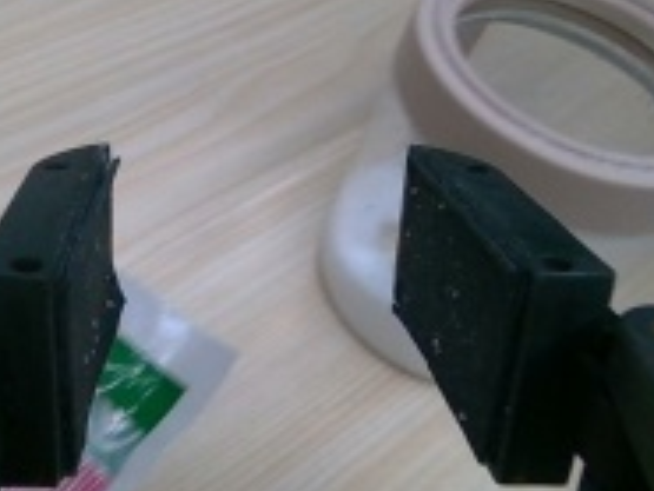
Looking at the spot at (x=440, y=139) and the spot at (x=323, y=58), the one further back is the spot at (x=323, y=58).
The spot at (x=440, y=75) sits 17 cm from the camera.
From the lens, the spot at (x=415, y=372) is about 23 cm away.
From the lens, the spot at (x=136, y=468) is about 14 cm away.
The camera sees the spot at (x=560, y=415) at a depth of 9 cm.
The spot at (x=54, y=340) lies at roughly 7 cm from the camera.
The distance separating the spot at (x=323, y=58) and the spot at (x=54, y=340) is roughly 25 cm.
